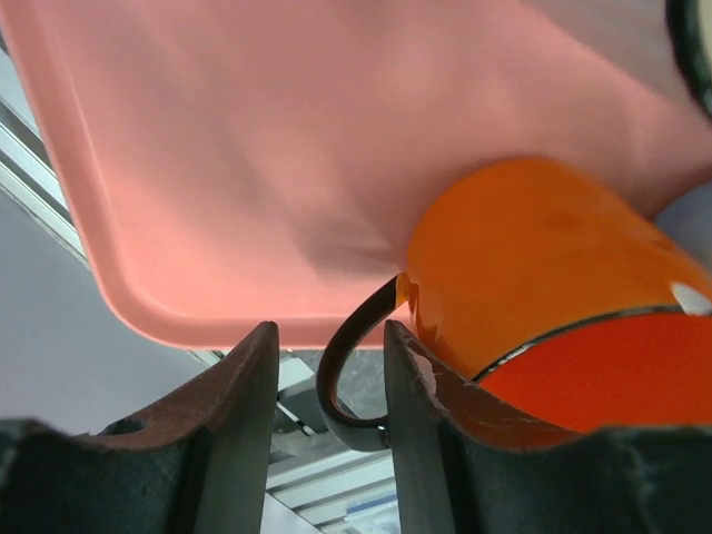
Looking at this photo, is the orange mug seen at <546, 256> or the pink tray seen at <190, 167> farther from where the picture was taken? Tell me briefly. -> That would be the pink tray.
Looking at this photo, is the spot at <107, 353> or the spot at <466, 285> farther from where the picture was taken? Tell me briefly. -> That would be the spot at <107, 353>.
Looking at this photo, is the spot at <246, 177> or the spot at <362, 36> farther from where the picture was taken? Tell me briefly. -> That would be the spot at <246, 177>.
Looking at this photo, is the spot at <100, 287> or the spot at <256, 79> farther from where the picture was taken? Tell me briefly. -> That would be the spot at <100, 287>.
What's the depth of the spot at <655, 185> in this frame in m? Tell me briefly. -> The spot at <655, 185> sits about 0.184 meters away.
If you stretched a string from the spot at <100, 287> straight to the orange mug seen at <546, 256>, how long would it be in m? Tell me briefly. -> Just about 0.161 meters.
